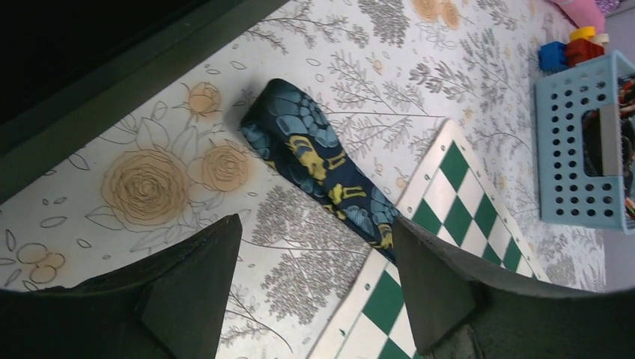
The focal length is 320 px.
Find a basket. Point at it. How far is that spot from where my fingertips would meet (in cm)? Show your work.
Where the fingertips would meet: at (314, 223), depth: about 14.9 cm
Basket: at (580, 197), depth: about 37.9 cm
Ahead = object depth - fingertip depth = 37.9 - 14.9 = 23.0 cm
Right of the fingertips: about 31.4 cm
Down from the fingertips: about -0.1 cm
Total distance = sqrt(ahead^2 + right^2 + down^2) = sqrt(23.0^2 + 31.4^2 + (-0.1)^2) = 38.9 cm
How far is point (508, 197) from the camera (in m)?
0.372
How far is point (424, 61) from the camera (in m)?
0.295
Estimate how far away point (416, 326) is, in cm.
10.9
